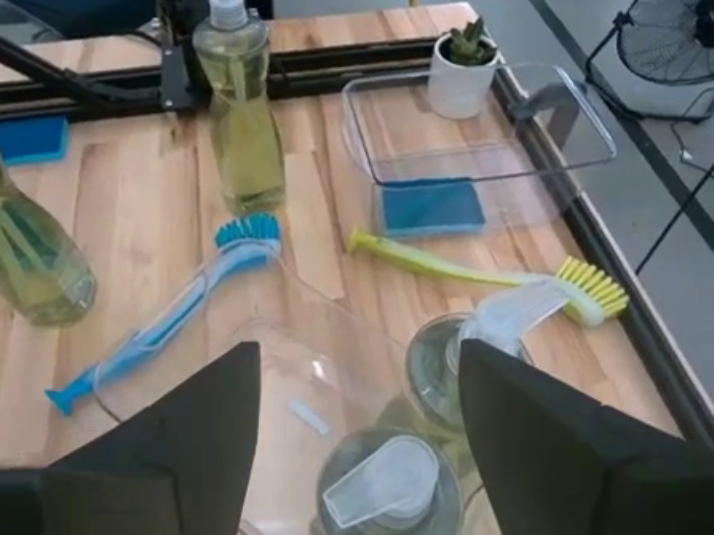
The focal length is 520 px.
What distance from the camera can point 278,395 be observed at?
44.4 centimetres

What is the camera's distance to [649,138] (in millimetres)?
1956

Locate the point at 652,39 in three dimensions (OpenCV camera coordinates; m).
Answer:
(1.021, -0.792, 1.877)

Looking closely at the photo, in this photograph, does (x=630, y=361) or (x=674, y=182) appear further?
(x=674, y=182)

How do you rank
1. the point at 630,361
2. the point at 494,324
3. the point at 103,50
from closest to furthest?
the point at 494,324
the point at 630,361
the point at 103,50

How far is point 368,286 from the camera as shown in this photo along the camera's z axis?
1.684 ft

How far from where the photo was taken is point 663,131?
77.81 inches

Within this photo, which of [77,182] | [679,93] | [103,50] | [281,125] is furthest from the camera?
[679,93]

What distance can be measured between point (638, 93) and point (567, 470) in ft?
7.715

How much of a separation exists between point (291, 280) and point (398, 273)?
0.352ft

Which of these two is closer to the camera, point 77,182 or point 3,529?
point 3,529

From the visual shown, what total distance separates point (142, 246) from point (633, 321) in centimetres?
48.4

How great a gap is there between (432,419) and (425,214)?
0.983 ft

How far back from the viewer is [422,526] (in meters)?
0.206

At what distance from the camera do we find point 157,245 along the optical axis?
52.6cm

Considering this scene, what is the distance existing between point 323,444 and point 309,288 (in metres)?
0.154

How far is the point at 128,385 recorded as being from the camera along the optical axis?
1.440ft

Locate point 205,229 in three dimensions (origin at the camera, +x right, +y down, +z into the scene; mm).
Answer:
(-163, -41, 542)

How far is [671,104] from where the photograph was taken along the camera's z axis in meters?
2.029

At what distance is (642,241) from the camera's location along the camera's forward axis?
5.491 ft

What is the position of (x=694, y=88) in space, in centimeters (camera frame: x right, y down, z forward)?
(128.0, -68.2, 207.3)

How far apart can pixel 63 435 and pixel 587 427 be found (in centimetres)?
45.5

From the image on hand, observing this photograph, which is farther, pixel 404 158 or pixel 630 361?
pixel 404 158
